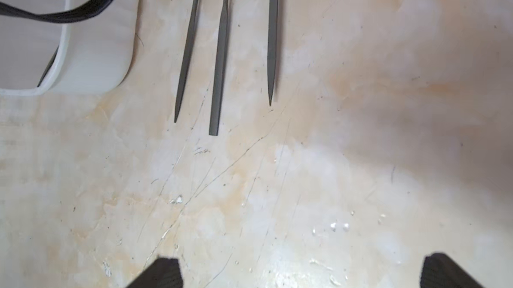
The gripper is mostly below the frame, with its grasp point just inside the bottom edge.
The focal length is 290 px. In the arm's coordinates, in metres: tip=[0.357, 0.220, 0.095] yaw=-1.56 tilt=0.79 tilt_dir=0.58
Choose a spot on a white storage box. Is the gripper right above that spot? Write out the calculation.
White storage box: pixel (96, 40)
Going straight down, the gripper lands at: (367, 233)
Error right in the picture ≈ -0.219 m
Error up in the picture ≈ 0.135 m
Picture right, in the arm's axes = (cos(yaw), sin(yaw)) = (cos(-1.56), sin(-1.56)) = (0.011, -1.000)
Picture up, in the arm's axes = (-sin(yaw), cos(yaw)) = (1.000, 0.011)
Move = error right * picture right + error up * picture up = -0.219 * (0.011, -1.000) + 0.135 * (1.000, 0.011) = (0.133, 0.220) m
New position = tip + move = (0.357, 0.220) + (0.133, 0.220) = (0.490, 0.440) m
Length of the move = sqrt(0.133^2 + 0.220^2) = 0.257 m
Lined up (within 0.02 m)? 0.257 >= 0.02, so no
